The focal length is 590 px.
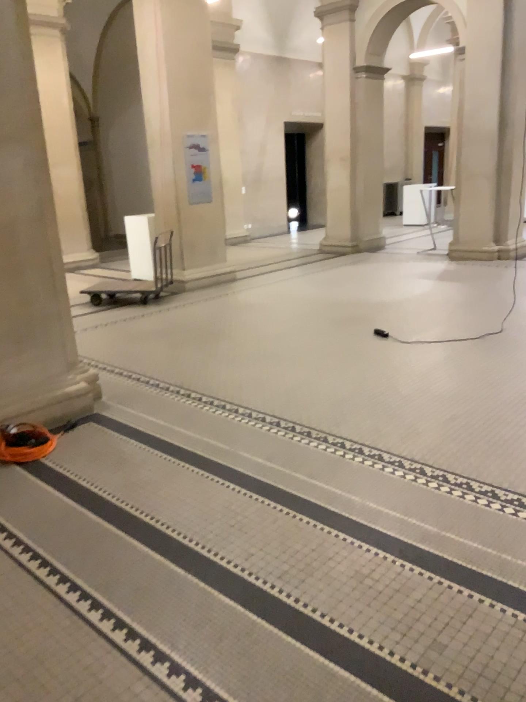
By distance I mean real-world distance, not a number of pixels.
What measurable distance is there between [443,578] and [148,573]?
116 cm

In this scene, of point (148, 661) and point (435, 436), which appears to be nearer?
point (148, 661)

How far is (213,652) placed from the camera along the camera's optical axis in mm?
1961

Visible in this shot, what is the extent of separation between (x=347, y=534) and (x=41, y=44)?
4.27m

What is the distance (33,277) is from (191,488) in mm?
1772

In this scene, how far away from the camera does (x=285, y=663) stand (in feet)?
6.24

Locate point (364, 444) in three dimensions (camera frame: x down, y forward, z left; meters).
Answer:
(0.58, 3.40, -0.59)

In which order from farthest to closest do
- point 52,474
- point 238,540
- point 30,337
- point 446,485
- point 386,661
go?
point 30,337 → point 52,474 → point 446,485 → point 238,540 → point 386,661

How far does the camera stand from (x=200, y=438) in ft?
11.8

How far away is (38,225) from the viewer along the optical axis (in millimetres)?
3758

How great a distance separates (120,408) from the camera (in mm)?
4109

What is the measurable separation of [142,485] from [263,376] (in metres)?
1.71

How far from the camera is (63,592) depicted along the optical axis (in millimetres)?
2297

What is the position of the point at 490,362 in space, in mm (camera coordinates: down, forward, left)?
(147, 4629, -1798)

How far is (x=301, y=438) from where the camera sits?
3512mm

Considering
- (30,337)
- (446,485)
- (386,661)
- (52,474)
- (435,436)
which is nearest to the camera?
(386,661)

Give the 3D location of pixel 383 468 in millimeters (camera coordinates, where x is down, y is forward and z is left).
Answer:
(663, 3107, -643)

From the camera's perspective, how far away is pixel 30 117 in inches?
141

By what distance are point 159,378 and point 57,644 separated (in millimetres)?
2708

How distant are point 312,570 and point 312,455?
1.00 meters

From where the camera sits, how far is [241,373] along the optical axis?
15.3 feet

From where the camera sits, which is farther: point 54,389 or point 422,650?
point 54,389

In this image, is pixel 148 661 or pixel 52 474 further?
pixel 52 474
